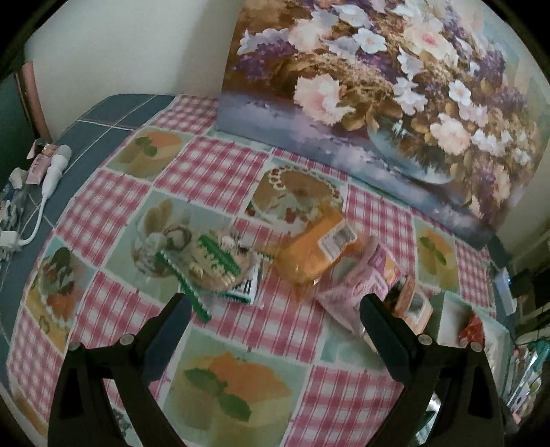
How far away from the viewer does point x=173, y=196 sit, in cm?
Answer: It's about 23.3 centimetres away.
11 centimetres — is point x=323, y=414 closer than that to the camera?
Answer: no
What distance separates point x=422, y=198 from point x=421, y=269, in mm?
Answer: ~122 millimetres
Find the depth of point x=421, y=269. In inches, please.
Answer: It's roughly 9.6 inches from the lens.
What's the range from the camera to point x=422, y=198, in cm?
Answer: Looks like 28.5 centimetres.
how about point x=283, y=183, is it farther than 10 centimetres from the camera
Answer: yes
